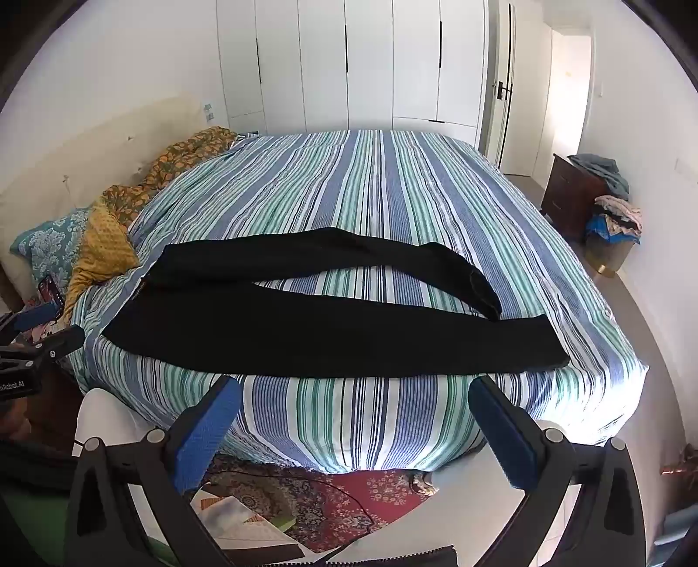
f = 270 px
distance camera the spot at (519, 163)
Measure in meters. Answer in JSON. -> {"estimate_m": 2.239}
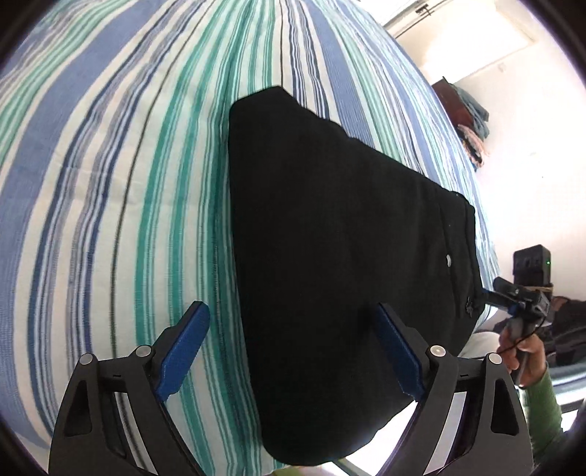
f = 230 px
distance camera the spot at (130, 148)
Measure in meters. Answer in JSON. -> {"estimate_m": 0.111}
